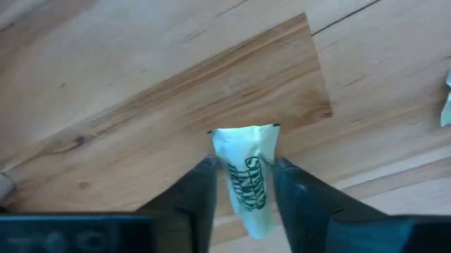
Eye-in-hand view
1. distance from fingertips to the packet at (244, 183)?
1.4 centimetres
